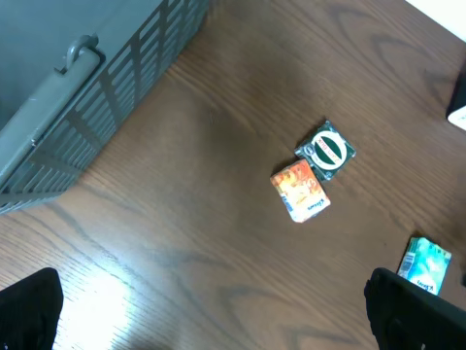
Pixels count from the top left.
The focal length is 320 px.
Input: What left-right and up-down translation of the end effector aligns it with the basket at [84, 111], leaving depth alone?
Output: Left 9.8 cm / up 0.9 cm
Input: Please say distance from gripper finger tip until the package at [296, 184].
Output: 35.4 cm
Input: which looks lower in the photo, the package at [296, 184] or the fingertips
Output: The fingertips
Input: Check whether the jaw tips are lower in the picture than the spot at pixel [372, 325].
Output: No
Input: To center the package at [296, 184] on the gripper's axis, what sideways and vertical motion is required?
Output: Right 11.6 cm / down 12.7 cm
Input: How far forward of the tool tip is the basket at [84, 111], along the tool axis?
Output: 17.0 cm
